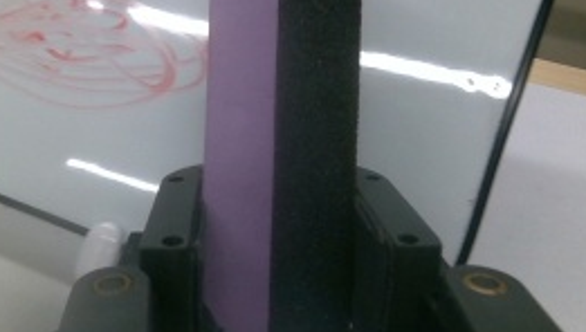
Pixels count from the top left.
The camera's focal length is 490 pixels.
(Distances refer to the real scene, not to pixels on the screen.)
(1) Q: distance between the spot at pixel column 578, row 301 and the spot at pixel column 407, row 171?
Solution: 11.5 cm
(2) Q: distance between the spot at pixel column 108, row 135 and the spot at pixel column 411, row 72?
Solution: 9.9 cm
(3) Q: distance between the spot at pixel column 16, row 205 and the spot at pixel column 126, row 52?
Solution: 6.6 cm
